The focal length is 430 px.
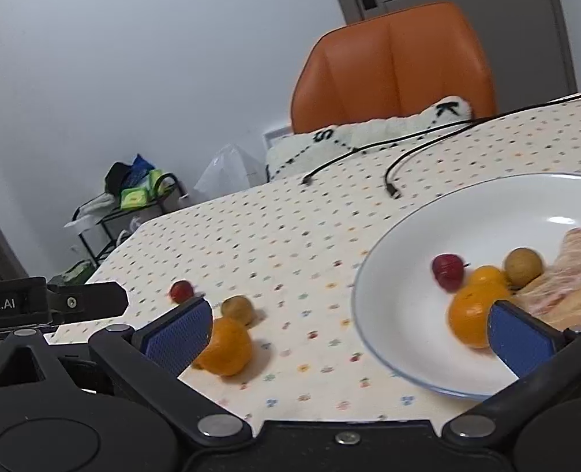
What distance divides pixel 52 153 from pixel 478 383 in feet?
8.356

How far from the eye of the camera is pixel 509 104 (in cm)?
159.8

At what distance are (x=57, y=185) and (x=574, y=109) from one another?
2.566m

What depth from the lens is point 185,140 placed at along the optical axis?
1999 millimetres

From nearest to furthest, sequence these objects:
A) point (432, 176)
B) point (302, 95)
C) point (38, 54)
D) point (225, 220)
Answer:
1. point (432, 176)
2. point (225, 220)
3. point (302, 95)
4. point (38, 54)

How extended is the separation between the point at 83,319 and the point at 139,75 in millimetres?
1944

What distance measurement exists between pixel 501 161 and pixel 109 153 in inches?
82.99

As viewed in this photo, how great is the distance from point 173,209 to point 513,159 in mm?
1793

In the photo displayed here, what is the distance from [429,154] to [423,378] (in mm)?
367

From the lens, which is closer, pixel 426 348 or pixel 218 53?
pixel 426 348

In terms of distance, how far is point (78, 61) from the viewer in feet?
6.171

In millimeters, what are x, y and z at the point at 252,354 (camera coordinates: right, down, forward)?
(-30, 90, 321)

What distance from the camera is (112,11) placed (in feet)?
5.658

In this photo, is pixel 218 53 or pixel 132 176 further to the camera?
pixel 132 176

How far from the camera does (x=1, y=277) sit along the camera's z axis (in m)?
2.503

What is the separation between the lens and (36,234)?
255.7 cm

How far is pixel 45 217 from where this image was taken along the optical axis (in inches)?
96.89

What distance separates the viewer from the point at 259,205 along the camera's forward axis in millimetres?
579

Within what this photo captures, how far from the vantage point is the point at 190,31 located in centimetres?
171.9

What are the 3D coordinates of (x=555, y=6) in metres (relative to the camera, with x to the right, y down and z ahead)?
(1.051, -0.923, 1.314)

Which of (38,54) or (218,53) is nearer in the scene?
(218,53)

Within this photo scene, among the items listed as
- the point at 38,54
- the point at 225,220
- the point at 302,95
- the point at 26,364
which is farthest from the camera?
the point at 38,54

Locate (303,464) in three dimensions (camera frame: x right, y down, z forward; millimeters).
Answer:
(1, 31, 53)
